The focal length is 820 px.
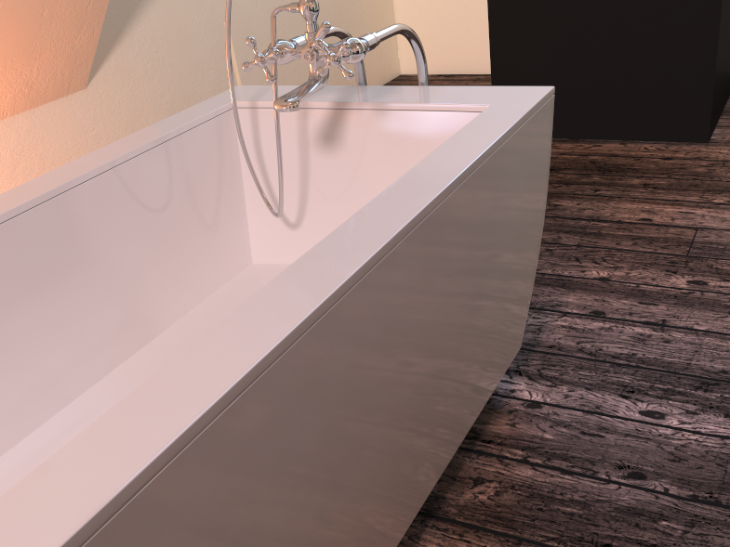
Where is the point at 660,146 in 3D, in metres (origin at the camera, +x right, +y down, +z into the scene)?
(1.16, -0.50, 3.29)

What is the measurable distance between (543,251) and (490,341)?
1.00 metres

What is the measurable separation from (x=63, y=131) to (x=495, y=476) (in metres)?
1.88

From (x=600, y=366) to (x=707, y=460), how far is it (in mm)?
378

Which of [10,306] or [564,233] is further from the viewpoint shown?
[564,233]

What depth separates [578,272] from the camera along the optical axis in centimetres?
239

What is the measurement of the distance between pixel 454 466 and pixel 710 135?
220 centimetres

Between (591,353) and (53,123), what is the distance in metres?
1.84

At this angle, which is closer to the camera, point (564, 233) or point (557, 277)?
point (557, 277)

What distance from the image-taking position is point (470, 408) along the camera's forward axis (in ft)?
5.25

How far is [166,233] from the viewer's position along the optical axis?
1.75 metres

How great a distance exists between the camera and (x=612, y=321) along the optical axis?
83.8 inches

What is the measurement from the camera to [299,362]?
935 mm

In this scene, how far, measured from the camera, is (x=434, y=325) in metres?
1.30

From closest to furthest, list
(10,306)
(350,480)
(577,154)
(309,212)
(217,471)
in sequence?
(217,471)
(350,480)
(10,306)
(309,212)
(577,154)

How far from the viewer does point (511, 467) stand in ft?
5.48

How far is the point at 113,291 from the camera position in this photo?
5.33 feet

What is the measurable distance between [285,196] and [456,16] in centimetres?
304

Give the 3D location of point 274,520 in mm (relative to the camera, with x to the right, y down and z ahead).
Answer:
(-104, 286, 945)

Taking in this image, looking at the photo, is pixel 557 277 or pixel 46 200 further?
pixel 557 277

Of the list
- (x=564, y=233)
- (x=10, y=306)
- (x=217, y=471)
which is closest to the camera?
(x=217, y=471)

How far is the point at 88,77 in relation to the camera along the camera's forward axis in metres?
2.76

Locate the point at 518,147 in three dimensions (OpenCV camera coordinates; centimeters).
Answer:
(29, -24, 155)
